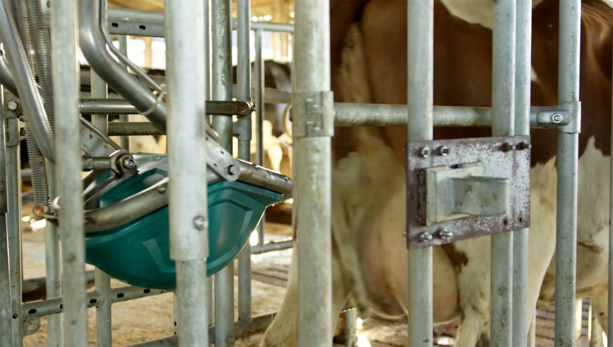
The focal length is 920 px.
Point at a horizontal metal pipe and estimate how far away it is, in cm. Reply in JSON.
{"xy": [132, 109], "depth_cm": 228.3}
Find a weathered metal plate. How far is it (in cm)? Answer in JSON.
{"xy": [491, 168], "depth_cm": 189.1}
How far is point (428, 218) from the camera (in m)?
1.753
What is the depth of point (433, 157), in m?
1.764
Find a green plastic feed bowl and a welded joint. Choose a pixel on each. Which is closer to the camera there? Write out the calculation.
Green plastic feed bowl: at (151, 230), depth ≈ 179.0 cm
Welded joint: at (312, 114), depth ≈ 160.3 cm
Depths: 160.3 < 179.0
Closer: welded joint
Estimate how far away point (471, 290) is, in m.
2.747
